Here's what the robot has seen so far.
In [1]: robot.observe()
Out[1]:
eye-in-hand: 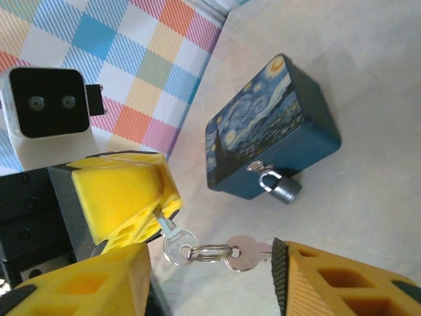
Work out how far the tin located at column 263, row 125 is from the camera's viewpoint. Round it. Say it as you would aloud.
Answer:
Thirty-one centimetres
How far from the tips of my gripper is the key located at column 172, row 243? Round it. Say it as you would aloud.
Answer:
Three centimetres
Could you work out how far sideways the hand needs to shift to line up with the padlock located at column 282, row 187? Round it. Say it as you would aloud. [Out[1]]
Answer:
Right by nine centimetres
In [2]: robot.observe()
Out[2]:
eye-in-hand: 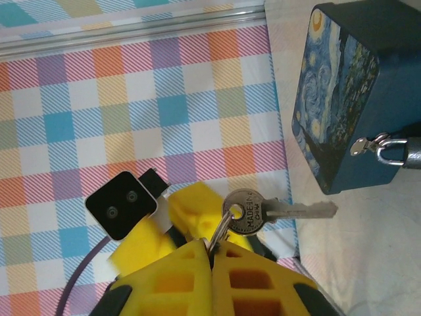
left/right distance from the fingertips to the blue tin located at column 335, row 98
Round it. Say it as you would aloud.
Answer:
Right by twelve centimetres
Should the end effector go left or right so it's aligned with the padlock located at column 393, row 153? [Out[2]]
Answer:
Right
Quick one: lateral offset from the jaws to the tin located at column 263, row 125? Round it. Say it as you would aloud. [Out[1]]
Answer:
Right by six centimetres
